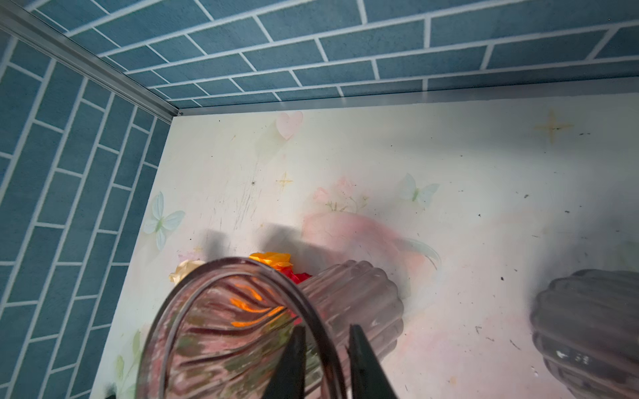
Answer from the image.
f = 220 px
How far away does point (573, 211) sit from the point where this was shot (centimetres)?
Roughly 22.1 centimetres from the viewpoint.

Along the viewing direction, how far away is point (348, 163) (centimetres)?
Roughly 31.9 centimetres.

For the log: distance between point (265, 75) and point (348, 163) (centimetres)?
Roughly 19.2 centimetres.

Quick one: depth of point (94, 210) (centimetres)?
Point (94, 210) sits about 44.6 centimetres away.

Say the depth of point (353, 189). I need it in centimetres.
It's 30.7 centimetres away.

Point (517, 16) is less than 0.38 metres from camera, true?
Yep

